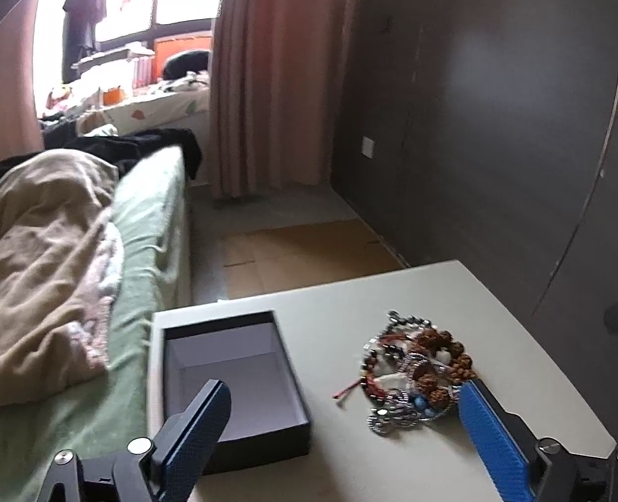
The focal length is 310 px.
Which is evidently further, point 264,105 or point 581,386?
point 264,105

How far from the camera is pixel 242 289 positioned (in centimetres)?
104.9

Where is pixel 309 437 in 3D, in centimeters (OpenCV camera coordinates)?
(-0.3, 12.8, 18.3)

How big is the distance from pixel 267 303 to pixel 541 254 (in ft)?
2.098

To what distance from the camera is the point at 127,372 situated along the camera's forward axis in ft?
0.879

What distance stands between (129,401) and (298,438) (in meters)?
0.184

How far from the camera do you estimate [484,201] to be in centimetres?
74.6

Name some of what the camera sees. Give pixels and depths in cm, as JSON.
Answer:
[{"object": "dark panelled wall", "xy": [515, 125], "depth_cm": 59.5}, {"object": "green sheet", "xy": [142, 229], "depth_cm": 52.7}, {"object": "white table", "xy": [391, 498], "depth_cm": 16.7}]

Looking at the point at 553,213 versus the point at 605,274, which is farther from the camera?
the point at 553,213

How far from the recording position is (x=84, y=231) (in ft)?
1.417

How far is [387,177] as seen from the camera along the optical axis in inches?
48.11

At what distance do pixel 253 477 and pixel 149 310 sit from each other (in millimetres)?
270

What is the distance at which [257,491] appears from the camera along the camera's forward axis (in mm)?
173

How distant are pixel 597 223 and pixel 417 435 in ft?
1.921

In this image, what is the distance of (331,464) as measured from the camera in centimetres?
19.5

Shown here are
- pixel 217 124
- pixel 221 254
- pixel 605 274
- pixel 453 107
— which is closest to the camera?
pixel 605 274

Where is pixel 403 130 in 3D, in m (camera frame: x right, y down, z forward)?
(0.342, -0.470, 1.065)

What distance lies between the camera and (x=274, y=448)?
17.9cm
